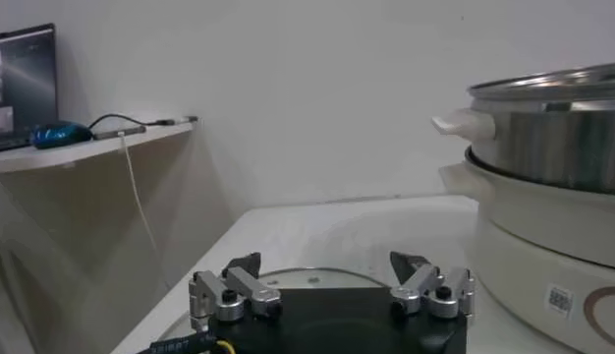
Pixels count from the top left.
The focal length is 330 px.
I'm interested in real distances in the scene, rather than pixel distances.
### Distance between pixel 444,250 and pixel 263,152 please
42 cm

### Would pixel 590,275 be farther from the viewpoint than pixel 222,252?
no

### What's the camera's distance to pixel 217,133?
72 cm

### between pixel 263,152 and pixel 444,250 which is further from camera
pixel 263,152

### Figure out whether pixel 362,143 or pixel 212,236 is nearer the camera.
pixel 362,143

